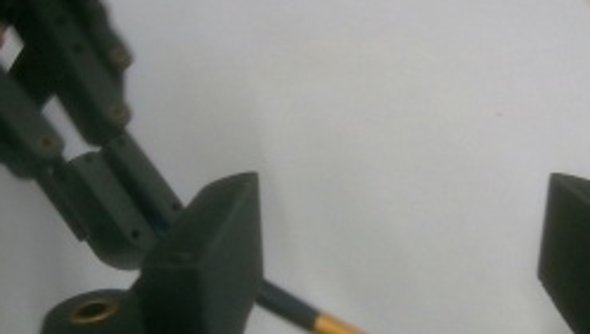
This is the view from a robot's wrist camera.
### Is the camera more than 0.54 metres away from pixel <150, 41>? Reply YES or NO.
NO

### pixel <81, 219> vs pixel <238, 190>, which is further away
pixel <81, 219>

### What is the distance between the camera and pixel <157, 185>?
about 0.172 metres

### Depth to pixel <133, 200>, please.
about 0.169 metres

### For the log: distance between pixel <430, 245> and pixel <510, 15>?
about 0.242 metres

